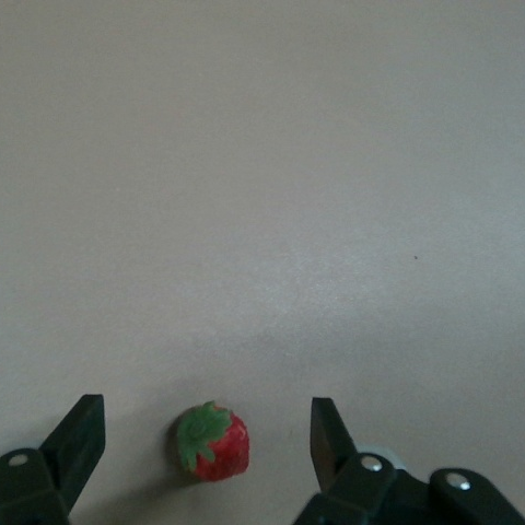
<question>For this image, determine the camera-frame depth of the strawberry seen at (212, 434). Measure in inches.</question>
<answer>Its depth is about 6.9 in.</answer>
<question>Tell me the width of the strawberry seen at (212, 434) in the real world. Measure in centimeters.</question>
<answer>My estimate is 3.0 cm.</answer>
